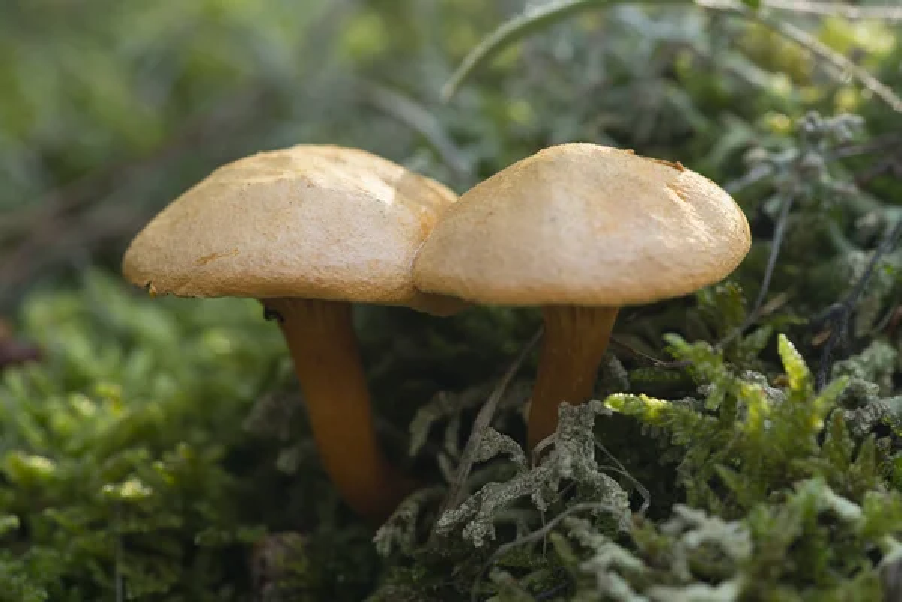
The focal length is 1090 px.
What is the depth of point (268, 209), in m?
0.146
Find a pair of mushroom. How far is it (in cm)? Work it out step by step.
Location: (435, 267)
Opposite edges: (133, 280), (746, 244)
Apparent size = sqrt((746 - 133)^2 + (280 - 244)^2) = 614 px
Real size ≈ 8.0 cm
Distance = focal length * real size / apparent size = 1090 * 8.0 / 614 = 14.2 cm
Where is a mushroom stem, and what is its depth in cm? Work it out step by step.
Location: (340, 404)
Opposite edges: (302, 300), (381, 519)
Apparent size = sqrt((381 - 302)^2 + (519 - 300)^2) = 233 px
Real size ≈ 3.7 cm
Distance = focal length * real size / apparent size = 1090 * 3.7 / 233 = 17.3 cm
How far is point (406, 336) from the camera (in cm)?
19.8
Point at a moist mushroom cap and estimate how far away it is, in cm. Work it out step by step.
Location: (585, 232)
Opposite edges: (423, 247), (744, 220)
Apparent size = sqrt((744 - 423)^2 + (247 - 220)^2) = 322 px
Real size ≈ 4.0 cm
Distance = focal length * real size / apparent size = 1090 * 4.0 / 322 = 13.5 cm
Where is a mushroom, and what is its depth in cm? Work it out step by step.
Location: (308, 277)
Opposite edges: (251, 157), (405, 494)
Apparent size = sqrt((405 - 251)^2 + (494 - 157)^2) = 371 px
Real size ≈ 5.0 cm
Distance = focal length * real size / apparent size = 1090 * 5.0 / 371 = 14.7 cm
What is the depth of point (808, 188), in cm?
17.7
